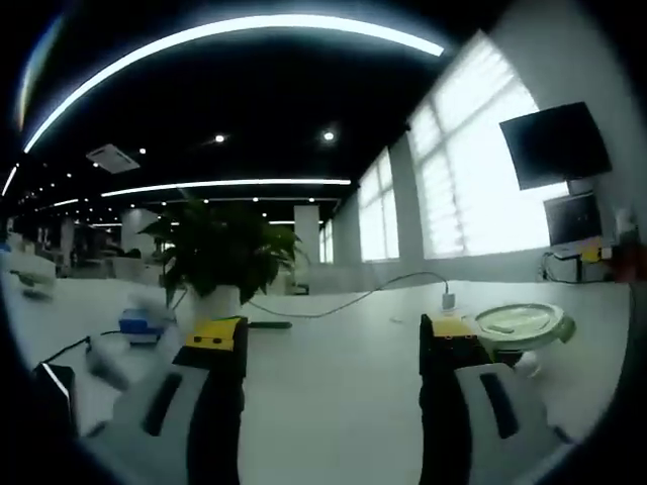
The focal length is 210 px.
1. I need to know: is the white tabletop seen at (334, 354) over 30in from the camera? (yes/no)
no
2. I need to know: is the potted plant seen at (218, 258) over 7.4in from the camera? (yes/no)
yes
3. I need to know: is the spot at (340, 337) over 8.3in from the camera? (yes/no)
yes
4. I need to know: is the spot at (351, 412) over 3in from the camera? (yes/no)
yes
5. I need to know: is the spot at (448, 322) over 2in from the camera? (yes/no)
yes
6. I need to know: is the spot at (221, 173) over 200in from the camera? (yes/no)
no
